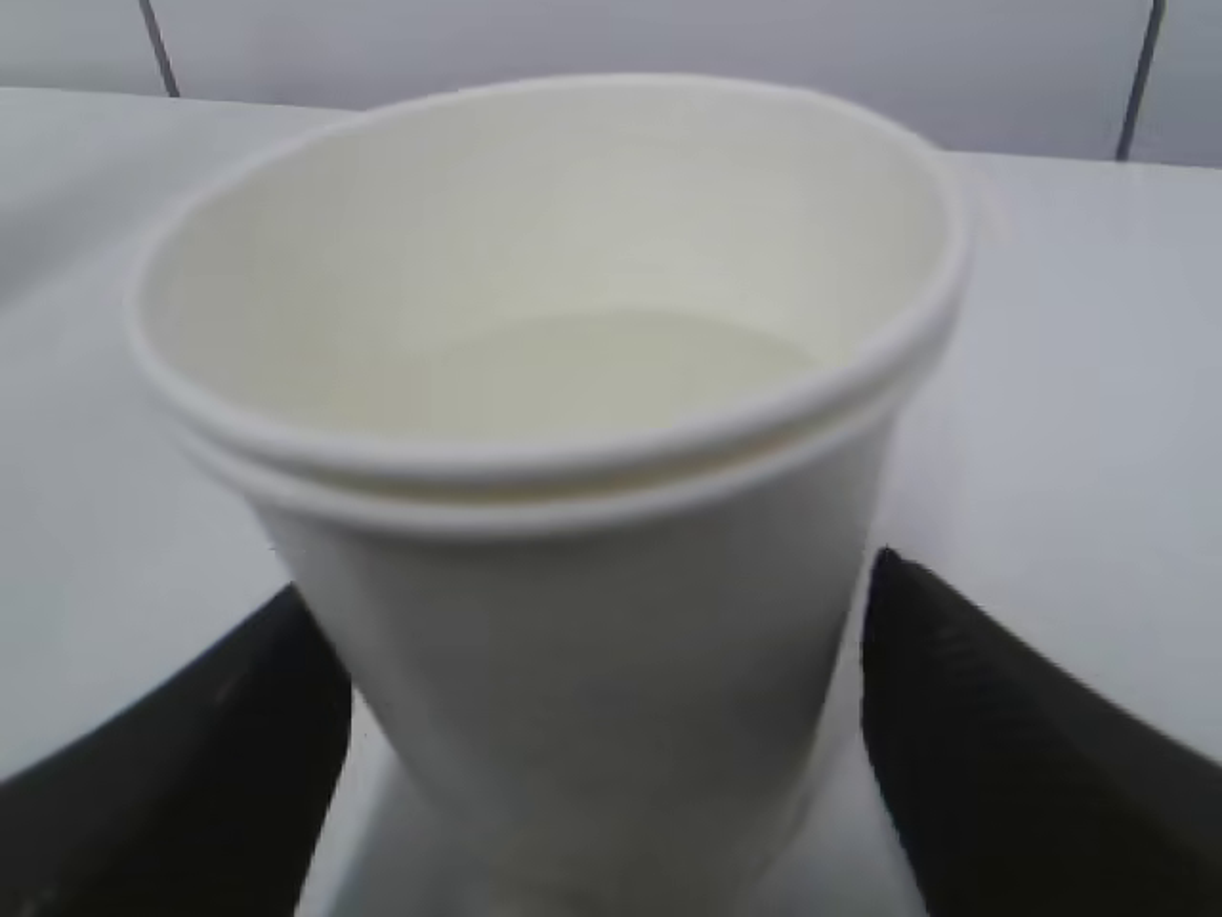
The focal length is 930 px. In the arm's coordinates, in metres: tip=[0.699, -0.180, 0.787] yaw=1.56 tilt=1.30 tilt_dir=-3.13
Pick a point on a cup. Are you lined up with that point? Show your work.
Cup: at (464, 333)
Where the gripper would land if lowered vertically: (616, 737)
Error right in the picture ≈ -0.017 m
Error up in the picture ≈ 0.029 m
Picture right, in the arm's axes = (cos(yaw), sin(yaw)) = (cos(1.56), sin(1.56)) = (0.011, 1.000)
Picture up, in the arm's axes = (-sin(yaw), cos(yaw)) = (-1.000, 0.011)
Move = error right · picture right + error up · picture up = -0.017 · (0.011, 1.000) + 0.029 · (-1.000, 0.011) = (-0.029, -0.017) m
Target = tip + move = (0.699, -0.180) + (-0.029, -0.017) = (0.670, -0.197) m
Distance to move = √((-0.029)² + (-0.017)²) = 0.034 m
Lined up (within 0.02 m)? 0.034 ≥ 0.02, so no
